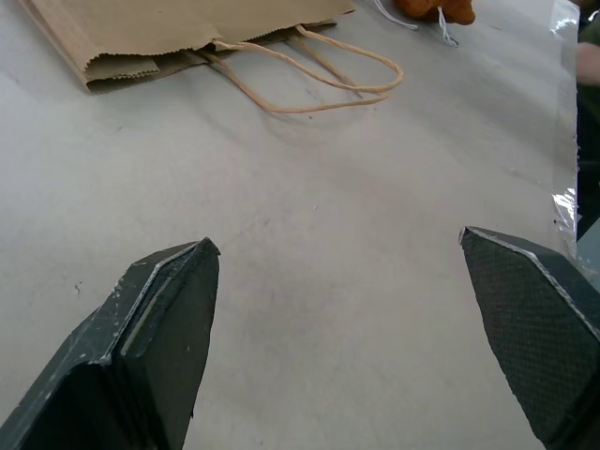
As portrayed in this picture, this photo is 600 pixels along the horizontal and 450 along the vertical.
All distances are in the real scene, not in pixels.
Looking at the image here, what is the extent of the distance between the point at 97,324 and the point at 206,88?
170 mm

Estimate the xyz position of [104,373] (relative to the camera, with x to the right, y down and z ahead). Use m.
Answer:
(-0.029, 0.022, 0.055)

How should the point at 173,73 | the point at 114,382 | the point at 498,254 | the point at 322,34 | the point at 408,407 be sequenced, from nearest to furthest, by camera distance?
the point at 114,382, the point at 498,254, the point at 408,407, the point at 173,73, the point at 322,34

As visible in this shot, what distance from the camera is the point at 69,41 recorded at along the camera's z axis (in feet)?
0.556

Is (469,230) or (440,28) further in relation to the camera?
(440,28)

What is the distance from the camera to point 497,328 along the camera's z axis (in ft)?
0.275

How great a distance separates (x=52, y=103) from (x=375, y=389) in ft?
0.597

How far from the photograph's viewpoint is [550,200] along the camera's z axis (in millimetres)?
258

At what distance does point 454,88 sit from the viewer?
305 millimetres

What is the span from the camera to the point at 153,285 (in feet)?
0.223

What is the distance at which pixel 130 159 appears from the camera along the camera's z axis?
160 mm

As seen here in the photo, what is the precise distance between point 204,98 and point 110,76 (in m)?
0.045

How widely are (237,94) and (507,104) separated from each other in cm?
24.9

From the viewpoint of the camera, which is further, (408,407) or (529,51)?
(529,51)

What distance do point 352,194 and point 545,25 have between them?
50.0 cm

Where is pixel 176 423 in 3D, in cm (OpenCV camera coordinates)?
(-2.2, 3.5, 6.6)

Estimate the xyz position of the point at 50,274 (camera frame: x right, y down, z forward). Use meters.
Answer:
(-0.084, 0.016, 0.123)

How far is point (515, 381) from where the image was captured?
7.6cm

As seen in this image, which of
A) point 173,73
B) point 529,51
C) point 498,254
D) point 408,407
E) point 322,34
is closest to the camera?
point 498,254

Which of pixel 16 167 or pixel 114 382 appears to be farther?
pixel 16 167

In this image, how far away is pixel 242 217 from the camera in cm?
16.2

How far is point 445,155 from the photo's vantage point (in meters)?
0.245

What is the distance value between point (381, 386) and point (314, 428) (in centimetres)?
3.1
